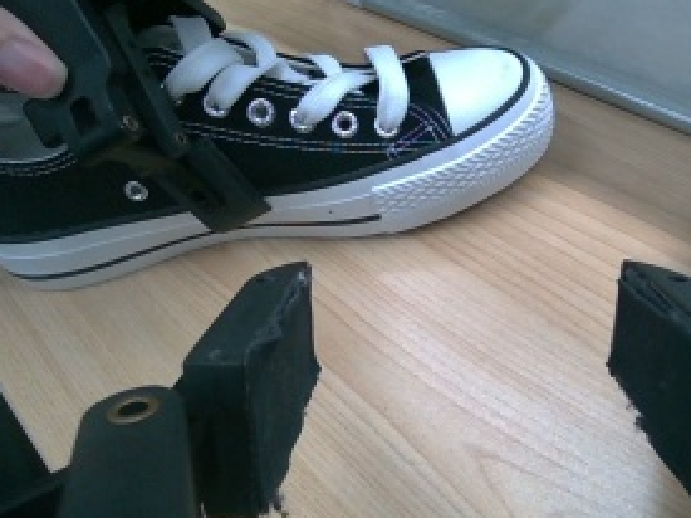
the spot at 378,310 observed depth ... 22 cm.
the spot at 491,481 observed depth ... 17 cm.
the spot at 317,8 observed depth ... 38 cm.
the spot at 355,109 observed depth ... 21 cm.
